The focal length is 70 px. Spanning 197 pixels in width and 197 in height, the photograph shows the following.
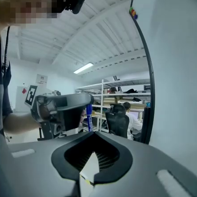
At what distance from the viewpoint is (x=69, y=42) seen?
1370mm

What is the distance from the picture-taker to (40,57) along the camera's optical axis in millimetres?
1964

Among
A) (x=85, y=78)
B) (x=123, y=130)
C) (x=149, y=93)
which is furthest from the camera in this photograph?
(x=85, y=78)

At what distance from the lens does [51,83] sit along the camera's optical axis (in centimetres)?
243.0

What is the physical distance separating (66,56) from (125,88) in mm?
4279

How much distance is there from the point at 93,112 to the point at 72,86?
6.717ft

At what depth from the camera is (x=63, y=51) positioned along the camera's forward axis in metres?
1.670

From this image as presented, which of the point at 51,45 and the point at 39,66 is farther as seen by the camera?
the point at 39,66

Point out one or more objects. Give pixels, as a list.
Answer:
- blue marker (88, 119)

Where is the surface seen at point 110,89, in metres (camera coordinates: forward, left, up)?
(2.293, -0.413, 0.305)

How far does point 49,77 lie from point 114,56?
106.23 inches

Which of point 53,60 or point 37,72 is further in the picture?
point 53,60

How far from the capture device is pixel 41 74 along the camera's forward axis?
209.3 cm

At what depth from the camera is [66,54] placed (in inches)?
80.76

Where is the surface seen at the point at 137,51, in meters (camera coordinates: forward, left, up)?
(1.746, -1.252, 1.508)

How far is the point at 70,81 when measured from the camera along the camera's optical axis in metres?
3.273

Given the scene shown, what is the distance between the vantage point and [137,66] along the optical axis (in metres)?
2.202

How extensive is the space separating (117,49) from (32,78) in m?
3.227
